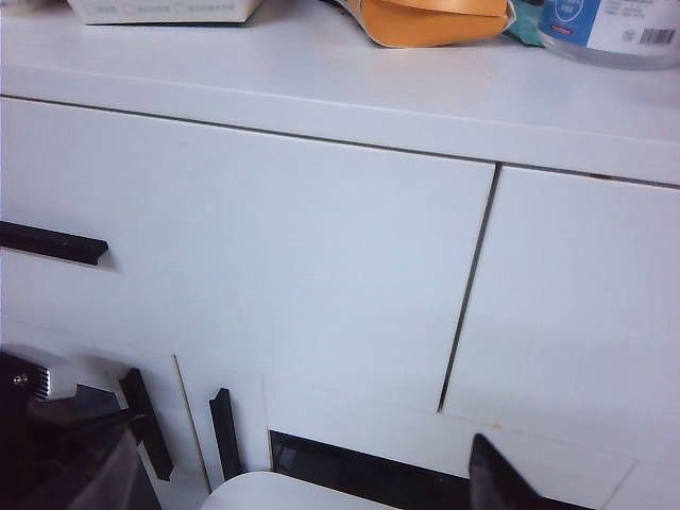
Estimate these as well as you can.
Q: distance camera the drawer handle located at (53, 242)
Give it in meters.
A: 0.30 meters, roughly.
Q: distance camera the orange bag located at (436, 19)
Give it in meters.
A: 0.28 meters, roughly.
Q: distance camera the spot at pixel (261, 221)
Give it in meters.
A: 0.27 meters, roughly.
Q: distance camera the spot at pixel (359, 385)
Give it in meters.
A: 0.33 meters, roughly.
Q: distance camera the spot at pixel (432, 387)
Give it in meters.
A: 0.32 meters, roughly.
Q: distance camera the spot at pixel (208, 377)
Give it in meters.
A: 0.37 meters, roughly.
